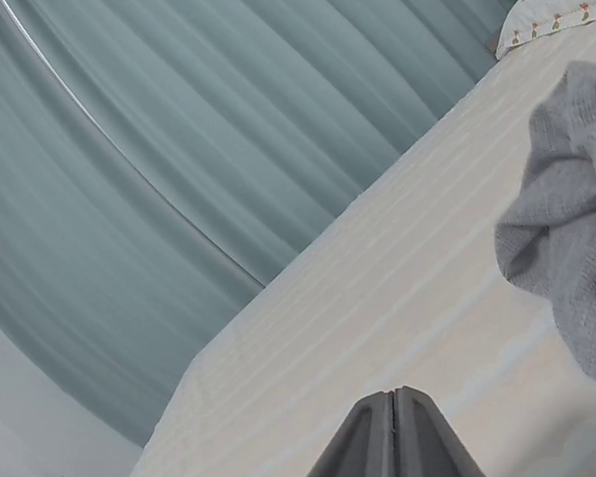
(1) Measure the straight-line distance from the point at <347, 80> to the point at <556, 305>.
1) 3.73 m
2) 2.12 m
3) 0.69 m
4) 1.21 m
Solution: 4)
(2) which one closer to camera, the point at <142, 317> or the point at <347, 80>?
1) the point at <347, 80>
2) the point at <142, 317>
Solution: 1)
(3) Does the camera see the point at <556, 305> at a greater distance than the point at <122, 265>?
1) No
2) Yes
Solution: 1)
